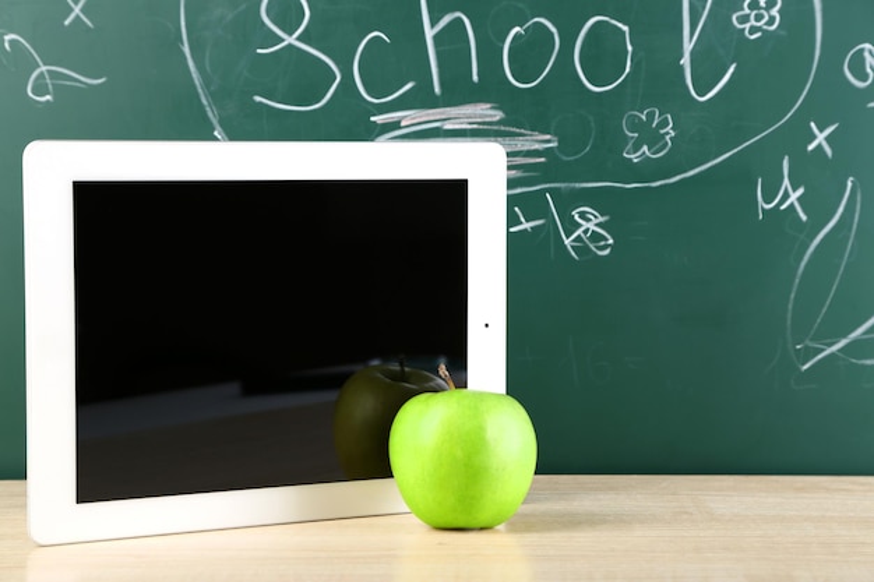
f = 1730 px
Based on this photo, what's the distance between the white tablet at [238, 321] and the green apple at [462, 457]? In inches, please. 5.1 in
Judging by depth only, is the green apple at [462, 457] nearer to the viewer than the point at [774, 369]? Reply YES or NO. YES
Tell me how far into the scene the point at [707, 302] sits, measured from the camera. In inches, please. 38.9 in
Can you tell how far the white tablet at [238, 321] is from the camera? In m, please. 0.848 m
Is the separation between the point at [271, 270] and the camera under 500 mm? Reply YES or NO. NO
